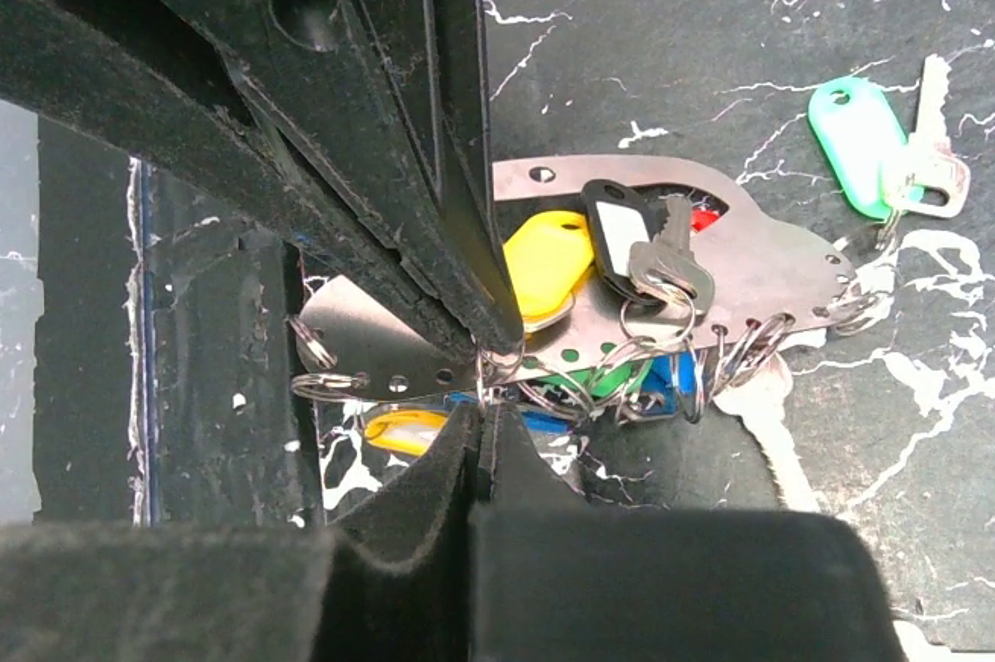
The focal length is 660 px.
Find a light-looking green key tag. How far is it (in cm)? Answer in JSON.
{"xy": [851, 114], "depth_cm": 20.1}
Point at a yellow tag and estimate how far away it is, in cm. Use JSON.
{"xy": [547, 248], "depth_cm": 16.2}
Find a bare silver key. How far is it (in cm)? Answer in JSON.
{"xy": [927, 167], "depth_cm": 19.3}
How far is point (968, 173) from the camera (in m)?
0.192
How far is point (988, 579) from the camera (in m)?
0.170
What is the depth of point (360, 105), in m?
0.093
